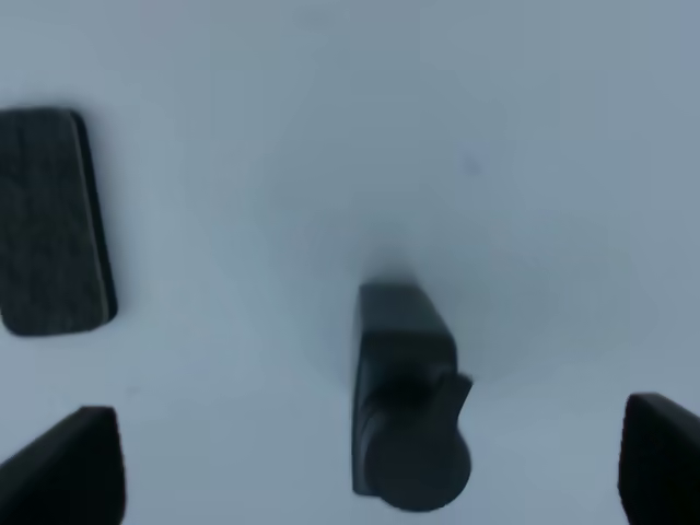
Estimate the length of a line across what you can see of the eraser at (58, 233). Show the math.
Actual size ≈ 10.5 cm
Endpoints: (58, 108), (58, 334)
Size in the image = 334 − 108 = 226 px
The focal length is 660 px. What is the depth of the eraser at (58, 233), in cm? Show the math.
Distance from the camera = focal length × actual size ÷ size in the image = 660 × 10.5 ÷ 226 = 30.7 cm
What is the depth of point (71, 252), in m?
0.305
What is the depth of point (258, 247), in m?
0.321
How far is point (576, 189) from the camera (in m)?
0.322
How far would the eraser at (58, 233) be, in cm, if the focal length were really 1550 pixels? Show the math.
Distance from the camera = focal length × actual size ÷ size in the image = 1550 × 10.5 ÷ 226 = 72.0 cm
